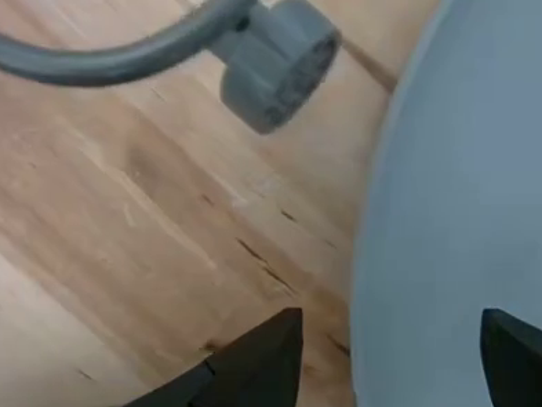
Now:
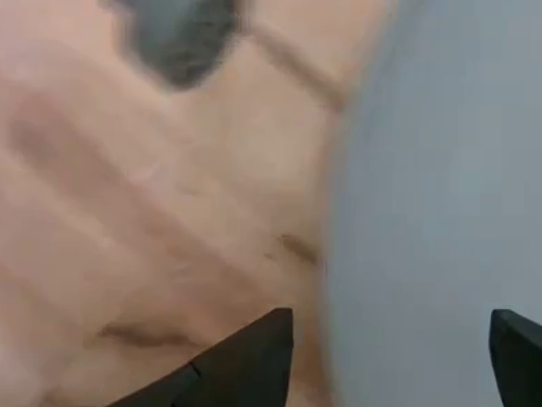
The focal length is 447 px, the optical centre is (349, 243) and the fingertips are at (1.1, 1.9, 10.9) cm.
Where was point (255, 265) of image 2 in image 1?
[344, 288]
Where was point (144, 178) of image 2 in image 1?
[248, 203]
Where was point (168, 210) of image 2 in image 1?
[269, 235]
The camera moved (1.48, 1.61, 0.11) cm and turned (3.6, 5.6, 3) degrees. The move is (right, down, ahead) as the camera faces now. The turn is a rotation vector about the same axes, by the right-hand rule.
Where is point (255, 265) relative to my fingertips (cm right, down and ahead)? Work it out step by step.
Match in image 1: (344, 288)
Lens distortion: small
Corrected for the turn = (344, 288) rotated by (-3.6, -5.6, -3) degrees = (303, 318)
Disparity in y = 318 − 265 = 53 px
Pixels from centre = 318 − 243 = 75 px
Depth = (focal length × move down − pixels from centre × move ahead) / disparity = (447 × 1.61 − 75 × 0.11) / 53 = (719.67 − 8.25) / 53 = 711.42 / 53 = 13.4 cm
Right of the camera = (x − centre x) × depth / focal length = (255 − 349) × 13.4 / 447 = -2.8 cm
Down from the camera = (y − centre y) × depth / focal length = (265 − 243) × 13.4 / 447 = 0.7 cm
Offset = (right, down, depth) − fingertips = (-2.8, 0.7, 13.4) − (1.1, 1.9, 10.9) = (-3.9, -1.2, 2.5) cm
Between the fingers? no
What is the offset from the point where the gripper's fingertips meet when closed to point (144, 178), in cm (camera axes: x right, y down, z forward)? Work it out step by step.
Match in image 1: (248, 203)
Lens distortion: small
Corrected for the turn = (248, 203) rotated by (-3.6, -5.6, -3) degrees = (200, 237)
Disparity in y = 237 − 178 = 59 px
Pixels from centre = 237 − 243 = -6 px
Depth = (focal length × move down − pixels from centre × move ahead) / disparity = (447 × 1.61 − (-6) × 0.11) / 59 = (719.67 − (-0.66)) / 59 = 720.33 / 59 = 12.2 cm
Right of the camera = (x − centre x) × depth / focal length = (144 − 349) × 12.2 / 447 = -5.6 cm
Down from the camera = (y − centre y) × depth / focal length = (178 − 243) × 12.2 / 447 = -1.8 cm
Offset = (right, down, depth) − fingertips = (-5.6, -1.8, 12.2) − (1.1, 1.9, 10.9) = (-6.7, -3.7, 1.3) cm
Between the fingers? no
